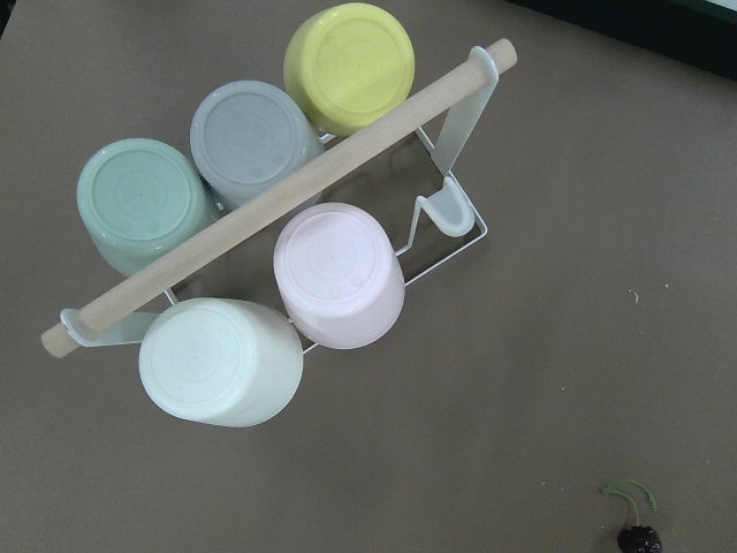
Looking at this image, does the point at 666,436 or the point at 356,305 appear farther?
the point at 666,436

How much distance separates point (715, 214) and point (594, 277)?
0.110 metres

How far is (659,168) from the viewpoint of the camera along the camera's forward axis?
1.390ft

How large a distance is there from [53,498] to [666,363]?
1.554ft

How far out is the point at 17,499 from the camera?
39.4 cm

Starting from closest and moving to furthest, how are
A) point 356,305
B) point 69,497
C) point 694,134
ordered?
1. point 356,305
2. point 69,497
3. point 694,134

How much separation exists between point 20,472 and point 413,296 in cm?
32.1

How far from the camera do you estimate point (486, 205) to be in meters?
0.419

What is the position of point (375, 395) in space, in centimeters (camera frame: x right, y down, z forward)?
(0.5, 8.8, 40.7)

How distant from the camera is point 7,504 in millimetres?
393

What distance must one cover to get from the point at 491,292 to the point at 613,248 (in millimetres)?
102

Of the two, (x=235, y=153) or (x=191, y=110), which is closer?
(x=235, y=153)

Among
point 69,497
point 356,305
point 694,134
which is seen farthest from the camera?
point 694,134

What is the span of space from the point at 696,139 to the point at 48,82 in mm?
513

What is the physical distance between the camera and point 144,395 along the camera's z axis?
402 mm

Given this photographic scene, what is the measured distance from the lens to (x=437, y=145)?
389 mm

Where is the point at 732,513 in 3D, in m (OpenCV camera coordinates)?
(0.279, 0.179, 0.407)

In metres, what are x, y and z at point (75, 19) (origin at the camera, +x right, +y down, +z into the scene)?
(-0.231, -0.205, 0.420)

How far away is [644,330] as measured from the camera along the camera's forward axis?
0.415 metres

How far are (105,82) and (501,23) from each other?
1.039 feet

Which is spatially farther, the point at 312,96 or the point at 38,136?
the point at 38,136

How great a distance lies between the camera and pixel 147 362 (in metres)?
0.248

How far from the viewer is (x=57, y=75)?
41.6 cm
